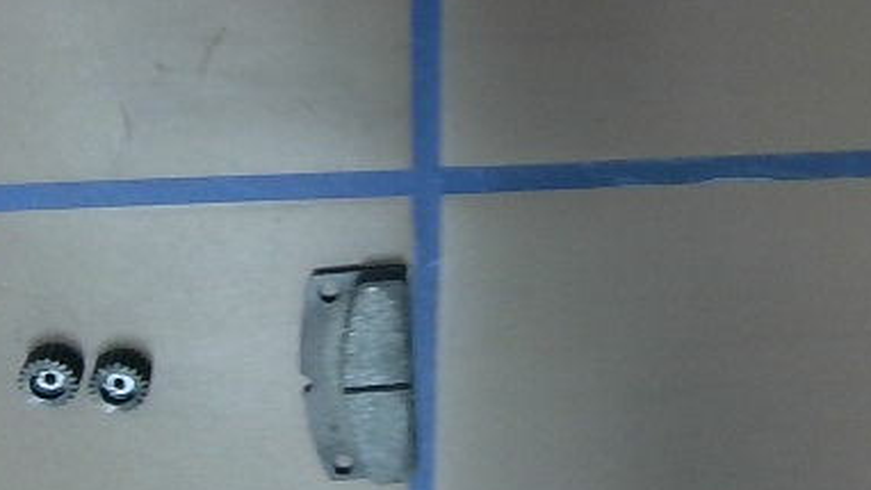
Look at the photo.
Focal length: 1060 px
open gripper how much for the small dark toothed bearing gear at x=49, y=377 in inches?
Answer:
0.9in.
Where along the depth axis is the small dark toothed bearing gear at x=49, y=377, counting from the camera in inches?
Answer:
15.5in.
